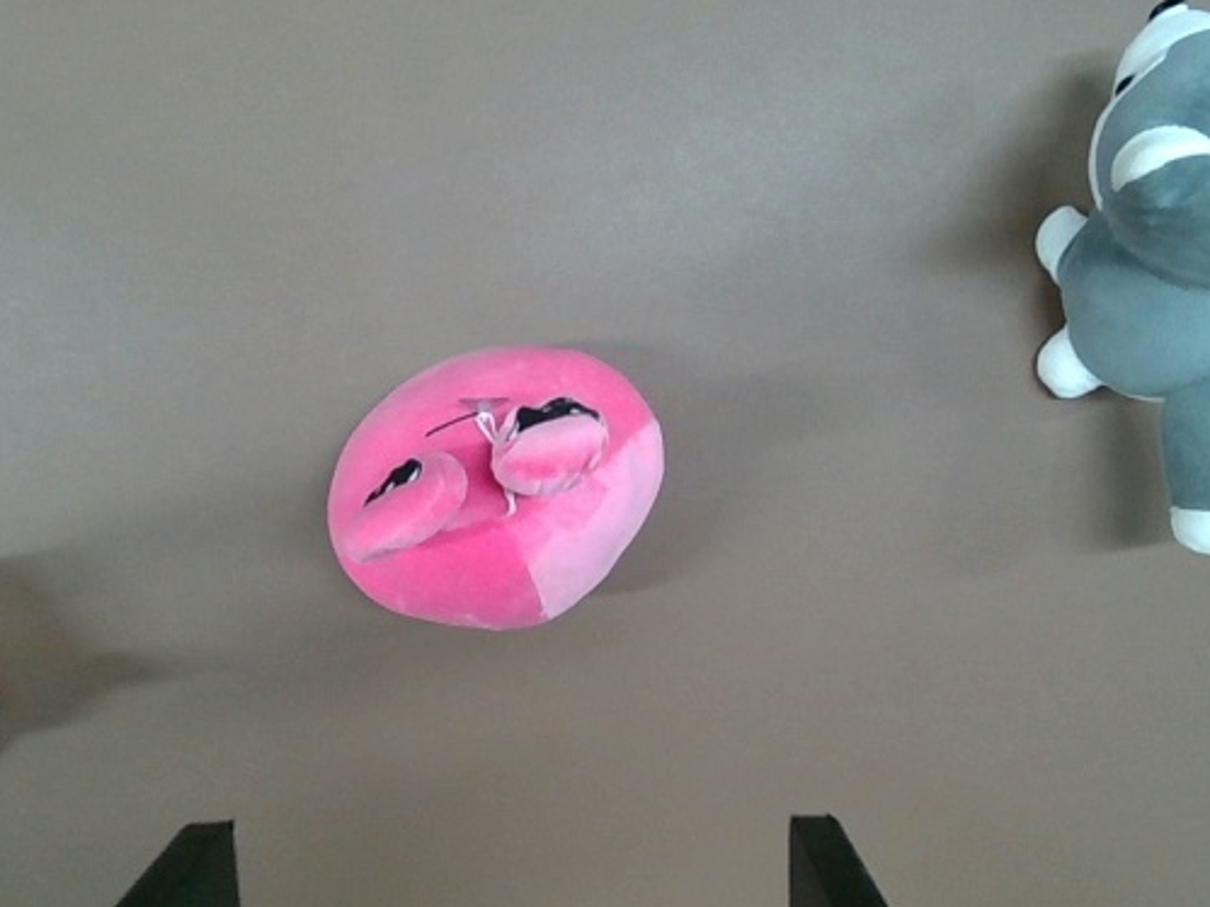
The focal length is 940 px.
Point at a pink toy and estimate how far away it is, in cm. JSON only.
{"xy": [493, 488], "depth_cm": 44.2}
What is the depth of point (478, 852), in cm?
64.4
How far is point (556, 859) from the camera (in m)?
0.643
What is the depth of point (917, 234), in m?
0.555
